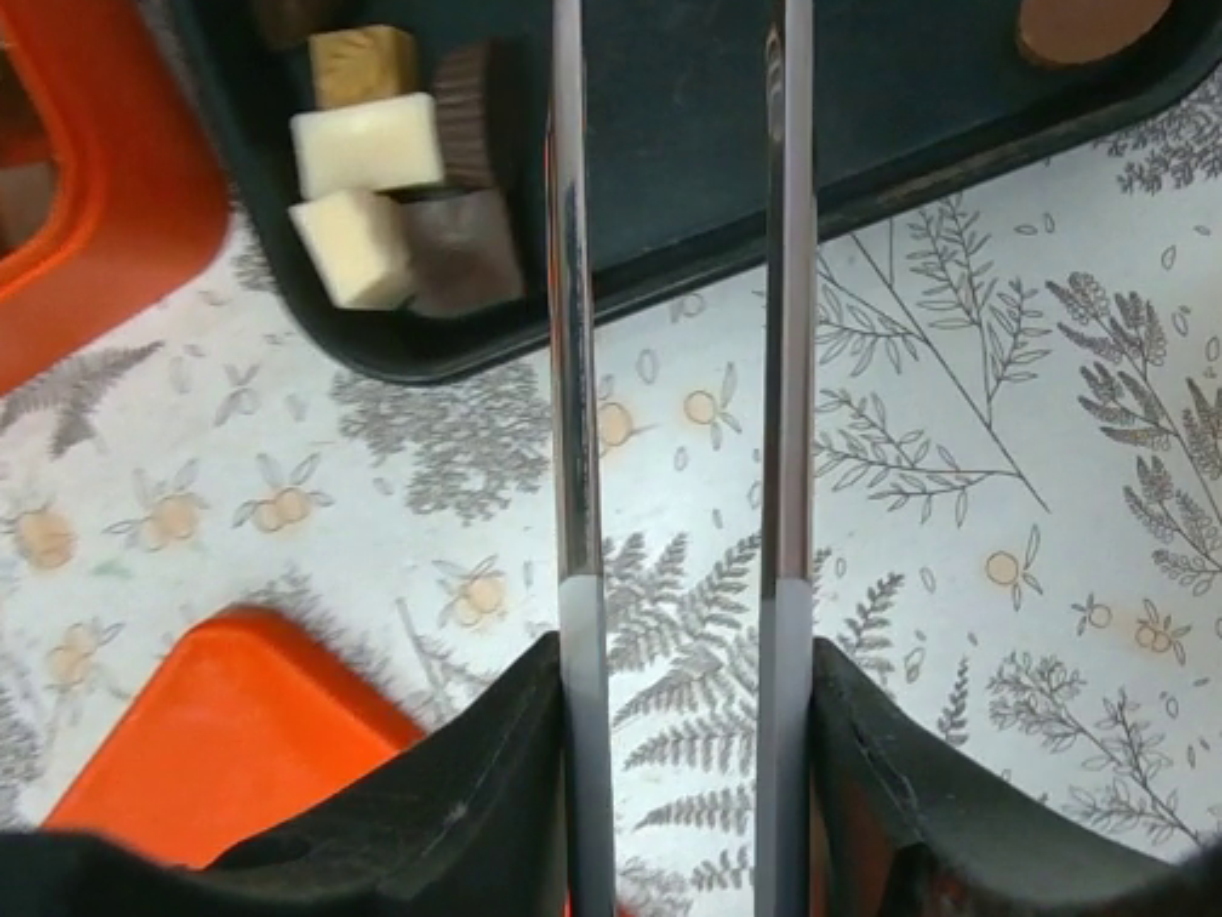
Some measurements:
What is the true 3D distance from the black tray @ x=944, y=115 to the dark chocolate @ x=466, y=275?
About 4.8 in.
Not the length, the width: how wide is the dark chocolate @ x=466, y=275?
About 1.0 in.
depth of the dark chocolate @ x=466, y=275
About 10.2 in.
